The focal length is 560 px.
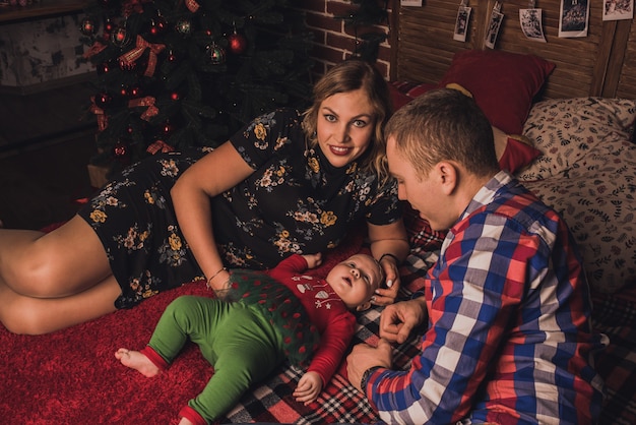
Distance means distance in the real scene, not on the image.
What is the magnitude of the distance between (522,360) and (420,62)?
2.27 m

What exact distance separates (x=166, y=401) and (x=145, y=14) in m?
1.98

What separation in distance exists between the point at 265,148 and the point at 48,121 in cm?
323

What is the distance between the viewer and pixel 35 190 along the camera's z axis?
3389 mm

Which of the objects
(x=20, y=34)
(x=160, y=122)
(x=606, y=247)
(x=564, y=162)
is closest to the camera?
(x=606, y=247)

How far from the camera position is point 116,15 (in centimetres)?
297

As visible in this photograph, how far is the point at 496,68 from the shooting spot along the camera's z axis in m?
2.42

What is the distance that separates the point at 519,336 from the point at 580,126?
1.32m

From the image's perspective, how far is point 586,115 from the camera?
2.17 meters

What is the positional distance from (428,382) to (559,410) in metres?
0.25

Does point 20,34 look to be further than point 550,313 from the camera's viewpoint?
Yes

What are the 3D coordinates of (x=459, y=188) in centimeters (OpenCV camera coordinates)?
(30, -5, 118)

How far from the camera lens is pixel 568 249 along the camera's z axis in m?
1.12

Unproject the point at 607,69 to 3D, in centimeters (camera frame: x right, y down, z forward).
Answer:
(119, -59, 231)

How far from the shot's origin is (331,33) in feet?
11.7

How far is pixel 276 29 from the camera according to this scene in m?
3.57

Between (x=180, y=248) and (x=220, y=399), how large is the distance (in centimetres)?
73

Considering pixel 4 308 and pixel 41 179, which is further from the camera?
pixel 41 179

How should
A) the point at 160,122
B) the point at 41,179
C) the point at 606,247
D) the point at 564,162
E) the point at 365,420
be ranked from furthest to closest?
the point at 41,179 > the point at 160,122 > the point at 564,162 > the point at 606,247 > the point at 365,420

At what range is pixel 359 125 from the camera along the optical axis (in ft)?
5.83

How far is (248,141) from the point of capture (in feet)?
6.20

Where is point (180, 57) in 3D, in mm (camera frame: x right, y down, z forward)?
(-699, -786, 2846)

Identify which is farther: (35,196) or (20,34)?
(20,34)
